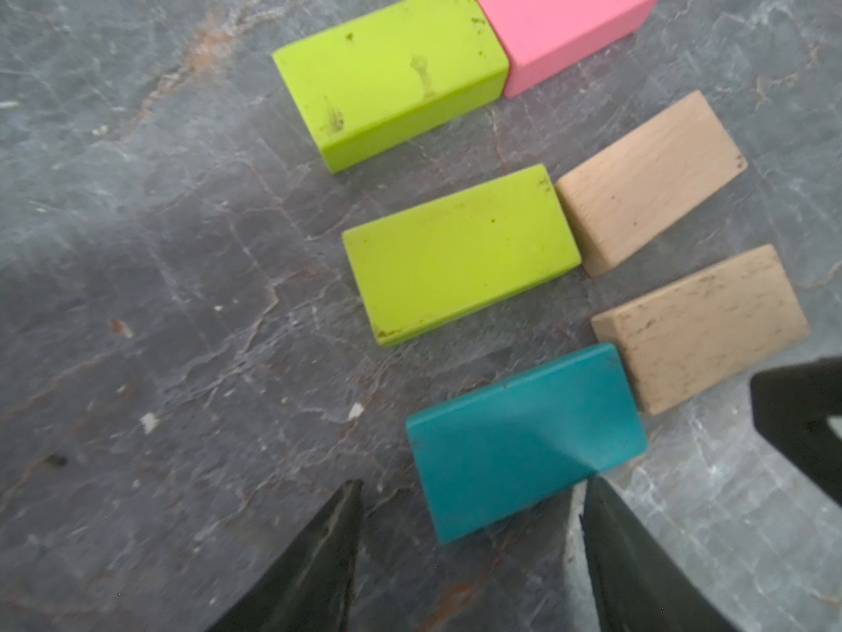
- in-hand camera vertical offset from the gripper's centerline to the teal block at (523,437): up 17 millimeters
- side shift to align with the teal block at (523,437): right 14 millimeters
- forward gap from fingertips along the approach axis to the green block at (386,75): 53 millimeters
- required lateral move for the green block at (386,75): left
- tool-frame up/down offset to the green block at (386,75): up 97 millimeters
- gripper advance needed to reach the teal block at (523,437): 6 millimeters
